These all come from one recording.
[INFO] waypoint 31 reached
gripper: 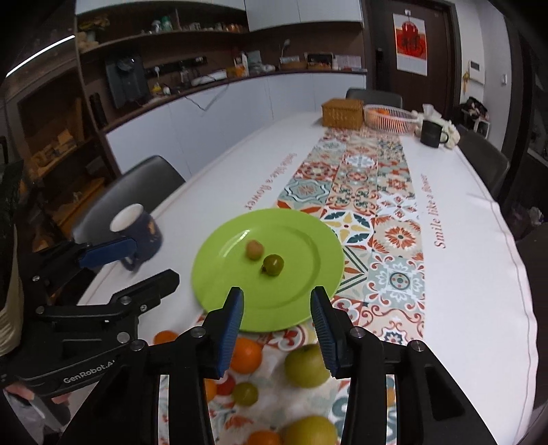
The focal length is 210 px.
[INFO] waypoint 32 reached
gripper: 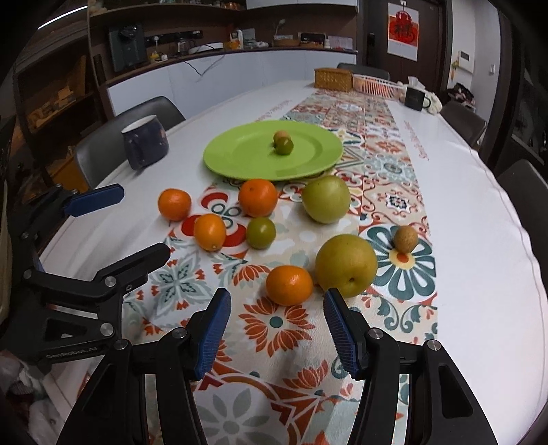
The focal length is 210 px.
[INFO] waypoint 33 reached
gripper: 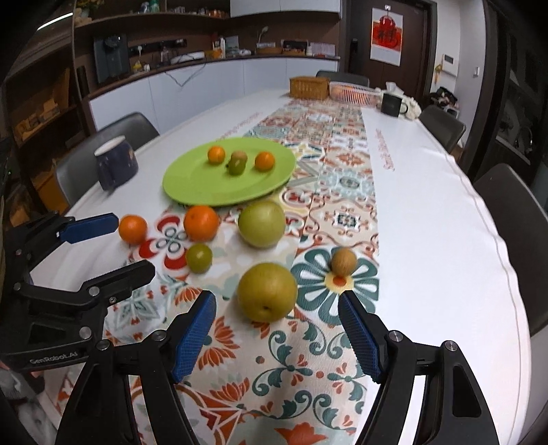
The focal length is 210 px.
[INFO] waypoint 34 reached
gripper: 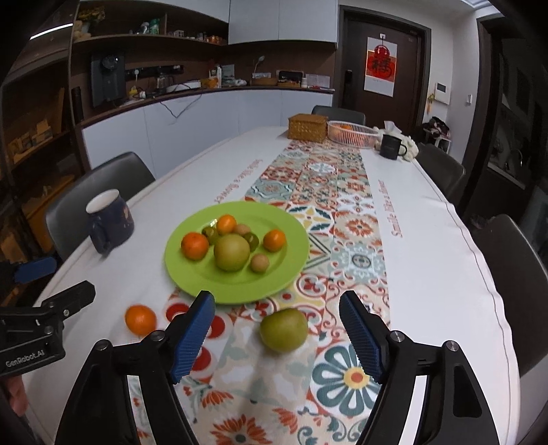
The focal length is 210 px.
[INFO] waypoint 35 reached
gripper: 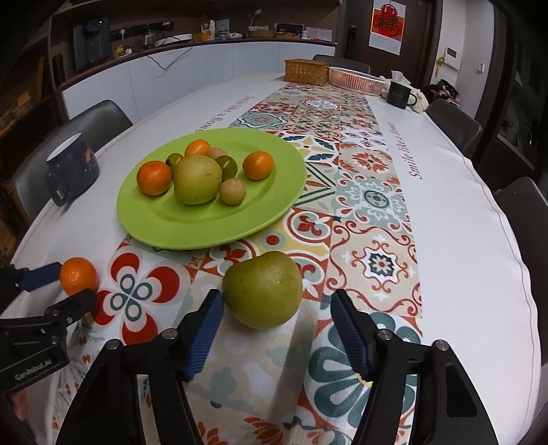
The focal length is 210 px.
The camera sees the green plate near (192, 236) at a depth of 160 mm.
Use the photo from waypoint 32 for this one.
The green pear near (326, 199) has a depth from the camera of 189 mm.
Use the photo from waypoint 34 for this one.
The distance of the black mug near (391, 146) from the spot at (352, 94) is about 1616 mm.
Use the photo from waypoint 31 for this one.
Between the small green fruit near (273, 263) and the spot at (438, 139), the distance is 794 mm.
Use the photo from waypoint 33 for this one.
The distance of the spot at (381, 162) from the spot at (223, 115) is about 529 mm.
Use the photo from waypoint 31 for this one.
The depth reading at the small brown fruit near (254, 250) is 311 mm.
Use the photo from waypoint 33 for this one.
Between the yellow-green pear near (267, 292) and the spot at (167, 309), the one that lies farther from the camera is the spot at (167, 309).
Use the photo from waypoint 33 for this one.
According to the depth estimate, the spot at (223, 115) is 618 mm from the camera.
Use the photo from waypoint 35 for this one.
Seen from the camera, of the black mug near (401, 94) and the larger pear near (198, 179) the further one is the black mug.
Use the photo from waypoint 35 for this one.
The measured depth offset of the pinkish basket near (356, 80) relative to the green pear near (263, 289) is 504 mm.
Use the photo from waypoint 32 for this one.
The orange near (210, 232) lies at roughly 186 mm from the camera.
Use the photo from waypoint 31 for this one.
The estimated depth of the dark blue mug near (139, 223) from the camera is 314 mm.
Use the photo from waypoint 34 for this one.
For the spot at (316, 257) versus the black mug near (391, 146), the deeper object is the black mug near (391, 146).
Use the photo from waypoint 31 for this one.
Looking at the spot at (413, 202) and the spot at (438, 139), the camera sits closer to the spot at (413, 202).
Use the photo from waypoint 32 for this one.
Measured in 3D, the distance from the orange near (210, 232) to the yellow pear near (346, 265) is 121 mm.
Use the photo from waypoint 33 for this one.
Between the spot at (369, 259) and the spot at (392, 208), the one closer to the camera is the spot at (369, 259).
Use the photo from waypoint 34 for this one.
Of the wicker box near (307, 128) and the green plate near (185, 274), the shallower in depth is the green plate.
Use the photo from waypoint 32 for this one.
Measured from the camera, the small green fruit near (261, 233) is 188 mm away.
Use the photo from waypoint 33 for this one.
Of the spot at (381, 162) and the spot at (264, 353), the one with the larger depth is the spot at (381, 162).
